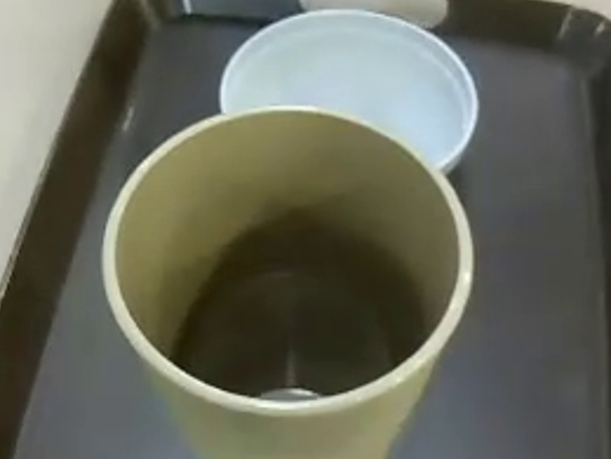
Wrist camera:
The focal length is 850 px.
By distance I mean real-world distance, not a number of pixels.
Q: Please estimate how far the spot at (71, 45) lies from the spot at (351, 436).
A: 357 mm
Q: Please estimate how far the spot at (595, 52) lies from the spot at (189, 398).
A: 363 mm
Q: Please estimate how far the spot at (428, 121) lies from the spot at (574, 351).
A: 126 mm
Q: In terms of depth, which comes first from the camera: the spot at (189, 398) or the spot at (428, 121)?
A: the spot at (189, 398)
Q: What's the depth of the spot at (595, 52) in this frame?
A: 462 mm
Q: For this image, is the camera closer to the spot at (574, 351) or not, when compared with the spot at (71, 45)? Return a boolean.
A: true
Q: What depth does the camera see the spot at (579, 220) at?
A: 407 mm
